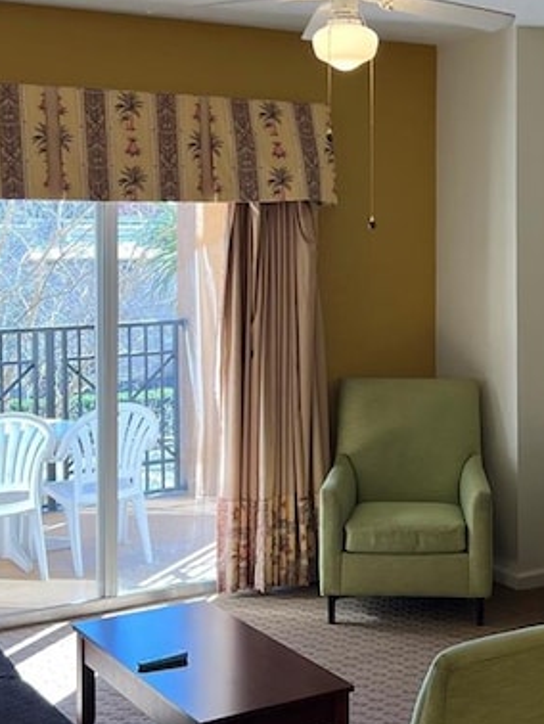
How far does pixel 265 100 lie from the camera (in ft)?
17.3

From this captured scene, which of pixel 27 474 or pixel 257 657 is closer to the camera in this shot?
pixel 257 657

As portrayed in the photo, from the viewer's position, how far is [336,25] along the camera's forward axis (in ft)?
10.2

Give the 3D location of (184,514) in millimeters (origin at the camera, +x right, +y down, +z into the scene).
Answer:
(-389, 687, 5525)

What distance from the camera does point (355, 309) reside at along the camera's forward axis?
5.67 metres

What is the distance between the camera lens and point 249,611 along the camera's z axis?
523 cm

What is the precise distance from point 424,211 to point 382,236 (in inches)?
11.1

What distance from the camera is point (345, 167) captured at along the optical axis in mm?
5556

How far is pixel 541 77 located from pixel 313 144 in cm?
110

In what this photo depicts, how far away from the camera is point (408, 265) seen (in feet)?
19.0

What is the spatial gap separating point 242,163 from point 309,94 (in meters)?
0.51

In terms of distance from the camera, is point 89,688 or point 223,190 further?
point 223,190

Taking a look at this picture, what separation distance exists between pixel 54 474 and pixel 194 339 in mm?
832

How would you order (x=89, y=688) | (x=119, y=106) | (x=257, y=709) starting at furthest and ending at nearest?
(x=119, y=106) → (x=89, y=688) → (x=257, y=709)

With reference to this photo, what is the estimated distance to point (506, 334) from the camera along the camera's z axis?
17.6 ft

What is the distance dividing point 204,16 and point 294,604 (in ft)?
8.54

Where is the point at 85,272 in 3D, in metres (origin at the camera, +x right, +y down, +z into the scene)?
(-0.79, -0.39, 5.14)

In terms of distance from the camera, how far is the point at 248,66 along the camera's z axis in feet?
17.3

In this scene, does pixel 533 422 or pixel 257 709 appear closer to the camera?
pixel 257 709

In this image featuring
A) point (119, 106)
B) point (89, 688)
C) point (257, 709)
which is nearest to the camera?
point (257, 709)

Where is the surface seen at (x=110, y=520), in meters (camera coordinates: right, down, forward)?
(-0.70, 0.68, 5.31)

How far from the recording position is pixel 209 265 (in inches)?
211

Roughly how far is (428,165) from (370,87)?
52cm
